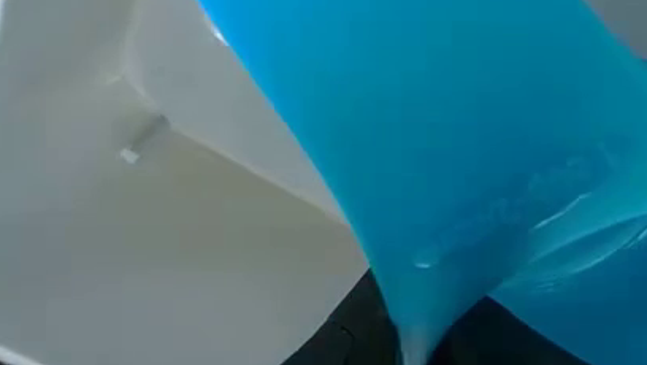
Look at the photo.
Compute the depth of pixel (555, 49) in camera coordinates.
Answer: I'd estimate 66 millimeters.
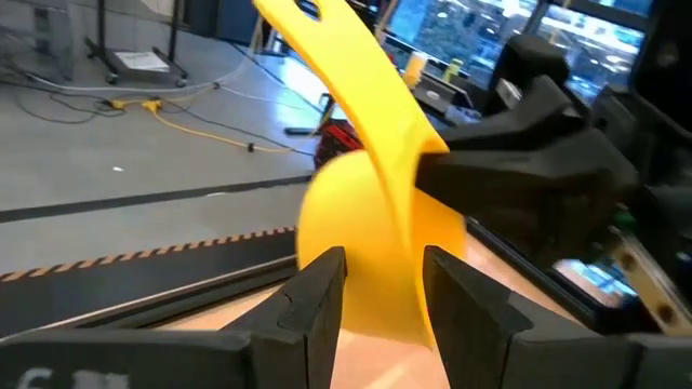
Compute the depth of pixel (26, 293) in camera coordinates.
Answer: I'd estimate 1127 millimeters.
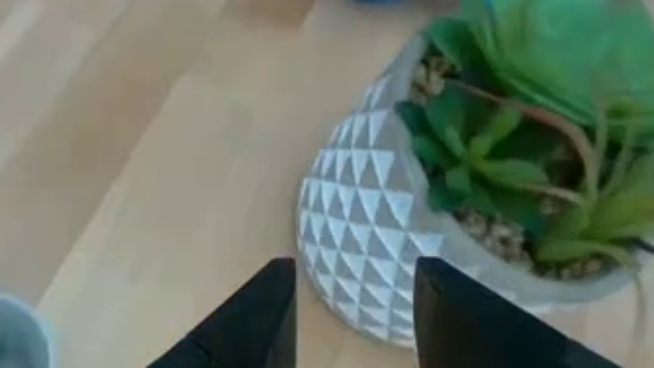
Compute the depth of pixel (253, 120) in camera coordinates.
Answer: I'd estimate 362 millimeters.
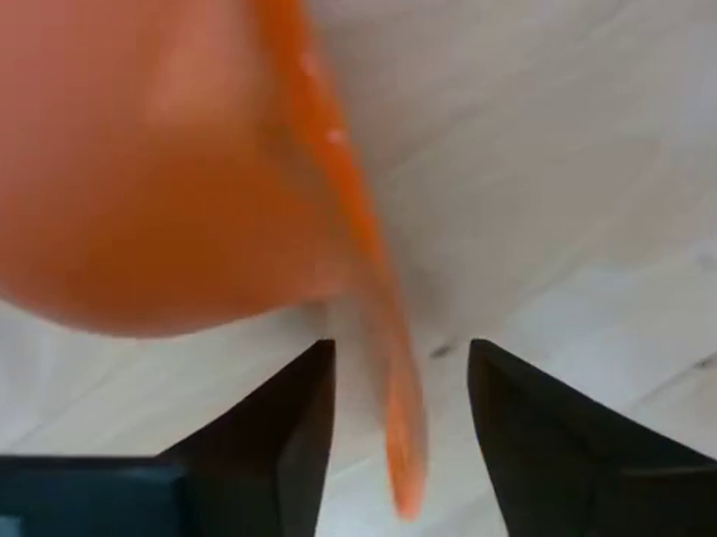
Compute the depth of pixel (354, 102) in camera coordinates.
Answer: I'd estimate 101 millimeters.
